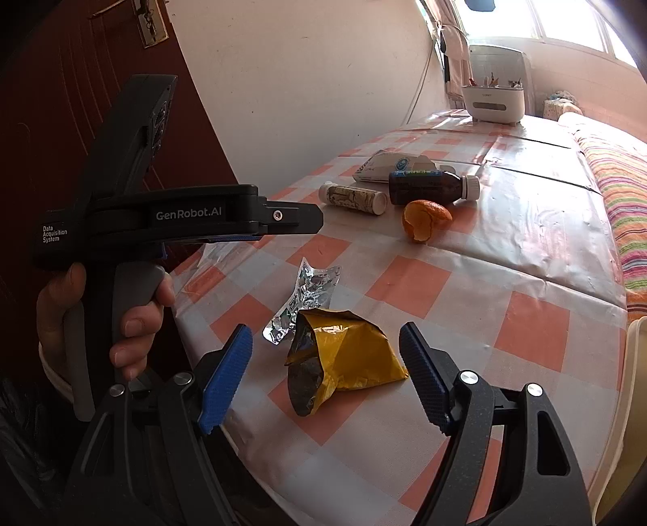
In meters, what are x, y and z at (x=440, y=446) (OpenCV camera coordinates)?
(0.063, 0.098, 0.098)

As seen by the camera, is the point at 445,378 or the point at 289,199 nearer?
the point at 445,378

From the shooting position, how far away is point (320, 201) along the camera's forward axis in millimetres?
382

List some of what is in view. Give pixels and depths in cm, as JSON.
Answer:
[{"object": "yellow wrapper", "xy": [344, 356], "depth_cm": 12.6}]

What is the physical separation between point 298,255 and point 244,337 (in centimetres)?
18.1

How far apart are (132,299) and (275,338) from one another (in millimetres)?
114

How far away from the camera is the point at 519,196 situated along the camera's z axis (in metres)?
0.24

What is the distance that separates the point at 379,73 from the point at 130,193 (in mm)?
1090

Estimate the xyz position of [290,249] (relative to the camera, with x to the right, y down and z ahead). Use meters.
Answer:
(-0.041, -0.019, 0.296)

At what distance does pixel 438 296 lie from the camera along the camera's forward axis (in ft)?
0.59

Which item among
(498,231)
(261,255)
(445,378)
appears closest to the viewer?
(445,378)

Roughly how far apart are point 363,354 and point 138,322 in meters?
0.13

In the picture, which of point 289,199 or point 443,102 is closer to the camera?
point 289,199

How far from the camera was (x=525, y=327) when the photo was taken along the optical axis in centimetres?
12.8

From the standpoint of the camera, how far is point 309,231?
0.15 metres

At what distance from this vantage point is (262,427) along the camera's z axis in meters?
0.14

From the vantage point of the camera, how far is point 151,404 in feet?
0.20

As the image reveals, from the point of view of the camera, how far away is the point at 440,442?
0.10 metres
